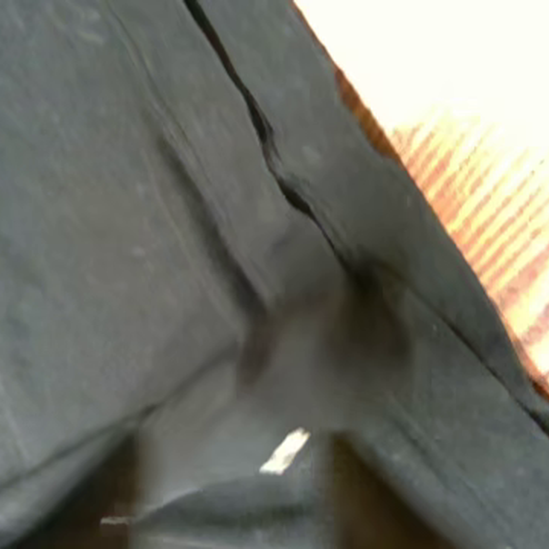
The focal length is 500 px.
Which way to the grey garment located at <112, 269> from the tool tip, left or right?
left
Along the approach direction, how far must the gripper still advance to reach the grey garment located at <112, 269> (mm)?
about 82 mm
